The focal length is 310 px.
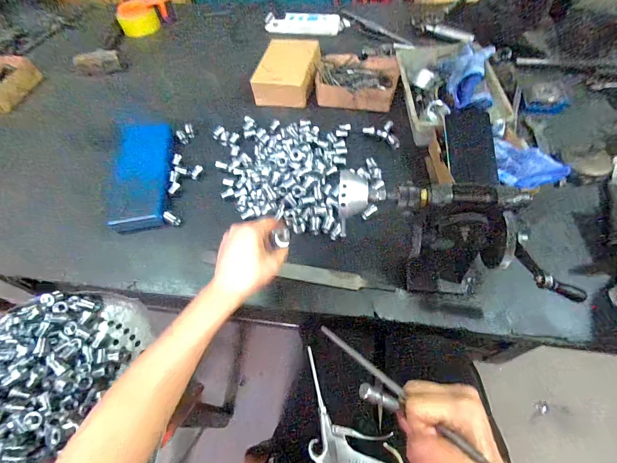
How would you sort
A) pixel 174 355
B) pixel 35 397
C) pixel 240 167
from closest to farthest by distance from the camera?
pixel 174 355, pixel 35 397, pixel 240 167

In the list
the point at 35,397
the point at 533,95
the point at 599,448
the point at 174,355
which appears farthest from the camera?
the point at 599,448

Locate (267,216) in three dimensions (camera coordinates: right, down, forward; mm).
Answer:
(-69, -25, 522)

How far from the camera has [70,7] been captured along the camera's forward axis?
111.8cm

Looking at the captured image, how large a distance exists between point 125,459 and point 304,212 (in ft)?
1.216

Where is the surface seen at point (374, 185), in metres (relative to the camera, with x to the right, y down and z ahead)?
(0.115, -0.080, 0.541)

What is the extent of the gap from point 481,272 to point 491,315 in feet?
0.197

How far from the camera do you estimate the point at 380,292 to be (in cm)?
44.9

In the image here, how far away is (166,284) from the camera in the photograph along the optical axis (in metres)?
0.490

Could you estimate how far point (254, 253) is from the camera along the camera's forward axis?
1.192 ft

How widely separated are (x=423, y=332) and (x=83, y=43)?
146.8 centimetres

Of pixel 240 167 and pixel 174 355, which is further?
pixel 240 167

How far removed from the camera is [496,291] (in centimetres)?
43.5

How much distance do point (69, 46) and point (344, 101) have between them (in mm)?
1102

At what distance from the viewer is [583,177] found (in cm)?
53.2

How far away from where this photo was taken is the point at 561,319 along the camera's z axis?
0.419 meters

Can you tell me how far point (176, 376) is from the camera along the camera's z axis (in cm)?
29.4

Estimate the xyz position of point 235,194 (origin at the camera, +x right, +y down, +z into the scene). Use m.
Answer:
(-0.131, -0.067, 0.558)

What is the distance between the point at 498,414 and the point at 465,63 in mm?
965

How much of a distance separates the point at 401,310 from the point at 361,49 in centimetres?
65.2

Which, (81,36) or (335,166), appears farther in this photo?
(81,36)

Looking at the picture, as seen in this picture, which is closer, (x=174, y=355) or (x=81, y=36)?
(x=174, y=355)

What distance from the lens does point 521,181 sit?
1.635 ft
